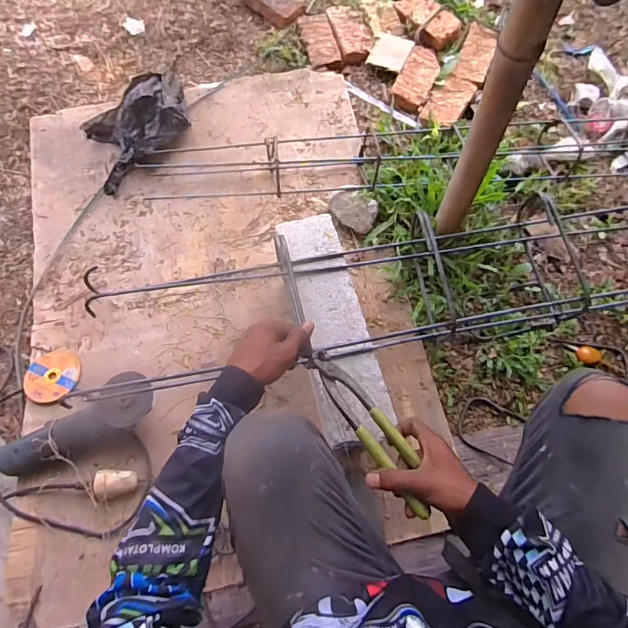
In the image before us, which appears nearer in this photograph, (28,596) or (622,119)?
(28,596)

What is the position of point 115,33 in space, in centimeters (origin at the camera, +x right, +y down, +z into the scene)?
(-50.2, -70.8, 107.0)

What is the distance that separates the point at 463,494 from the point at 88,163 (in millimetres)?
1010

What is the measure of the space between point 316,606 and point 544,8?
0.647 m

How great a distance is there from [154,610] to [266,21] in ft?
3.965

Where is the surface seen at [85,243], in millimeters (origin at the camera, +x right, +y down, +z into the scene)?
(-500, -154, 925)

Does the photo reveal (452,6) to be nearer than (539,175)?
No

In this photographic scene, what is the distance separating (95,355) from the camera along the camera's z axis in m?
0.840

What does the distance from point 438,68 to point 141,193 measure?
76.8cm

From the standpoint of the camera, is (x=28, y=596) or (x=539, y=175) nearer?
(x=28, y=596)

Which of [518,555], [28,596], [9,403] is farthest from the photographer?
[9,403]

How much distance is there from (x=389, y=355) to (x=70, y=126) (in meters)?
0.909

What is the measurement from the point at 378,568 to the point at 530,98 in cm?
107.6

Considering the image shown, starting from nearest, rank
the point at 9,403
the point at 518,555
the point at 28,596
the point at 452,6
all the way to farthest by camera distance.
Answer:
the point at 518,555, the point at 28,596, the point at 9,403, the point at 452,6

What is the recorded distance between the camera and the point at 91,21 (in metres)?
1.078

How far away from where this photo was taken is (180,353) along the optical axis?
84.4 centimetres

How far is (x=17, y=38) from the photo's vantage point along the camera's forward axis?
3.510 feet

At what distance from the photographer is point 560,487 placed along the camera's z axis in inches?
18.88

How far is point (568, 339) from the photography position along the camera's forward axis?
866 millimetres

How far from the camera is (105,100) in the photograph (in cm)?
103.7

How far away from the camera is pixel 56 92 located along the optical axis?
103.2 centimetres

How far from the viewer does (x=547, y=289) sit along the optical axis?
90.7 cm

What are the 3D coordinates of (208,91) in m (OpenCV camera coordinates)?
(-0.254, -0.534, 1.018)
